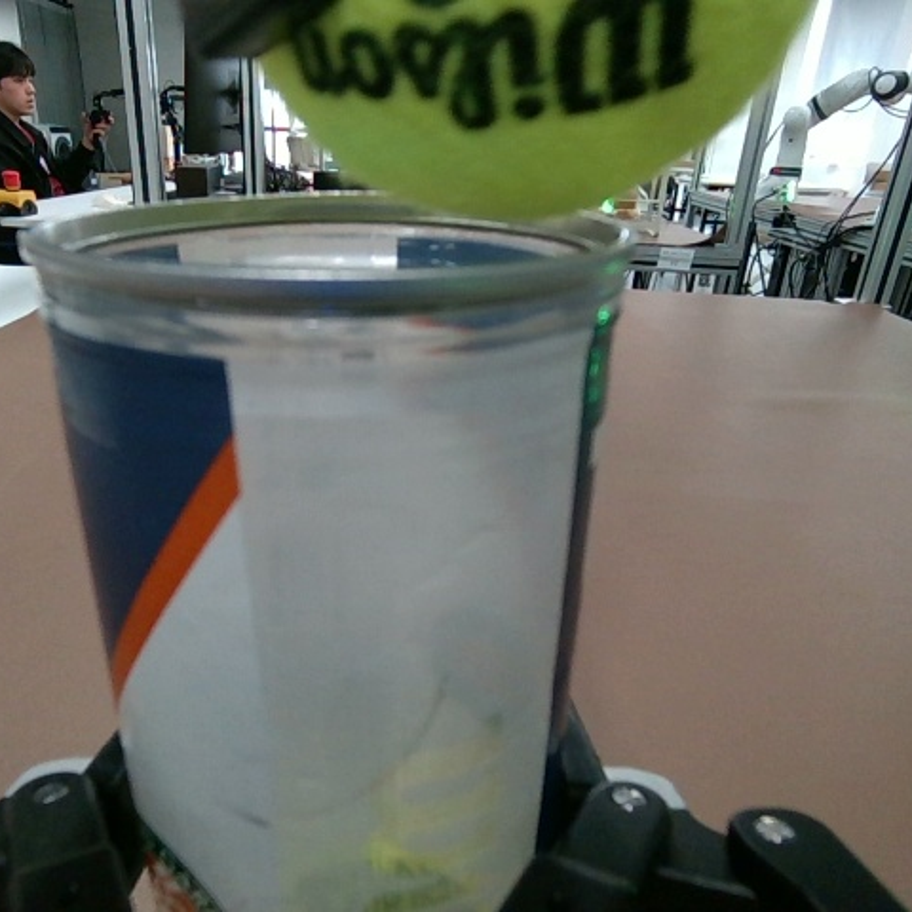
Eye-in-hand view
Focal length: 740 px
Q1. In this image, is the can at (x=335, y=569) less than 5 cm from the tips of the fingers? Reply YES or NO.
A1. NO

